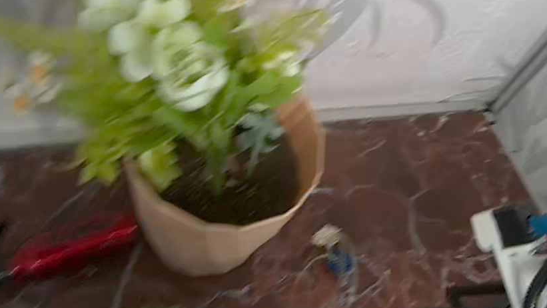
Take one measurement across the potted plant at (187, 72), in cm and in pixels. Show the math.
Actual size ≈ 18.7 cm
Opposite edges: (82, 180), (245, 14)
Size in the image = √((245 − 82)² + (180 − 14)²) = 233 px
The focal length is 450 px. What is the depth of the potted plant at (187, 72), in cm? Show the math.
Depth = focal length × actual size ÷ size in the image = 450 × 18.7 ÷ 233 = 36.1 cm
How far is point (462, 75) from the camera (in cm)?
86.8
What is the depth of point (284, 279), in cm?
57.7
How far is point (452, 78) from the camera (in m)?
0.860
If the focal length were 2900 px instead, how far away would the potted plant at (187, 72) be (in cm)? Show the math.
Depth = focal length × actual size ÷ size in the image = 2900 × 18.7 ÷ 233 = 232.7 cm
